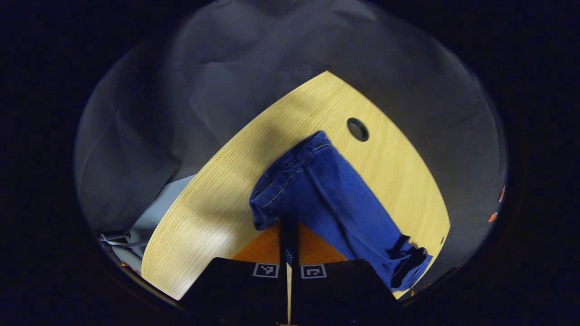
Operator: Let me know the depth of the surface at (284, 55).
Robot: 8.8 inches
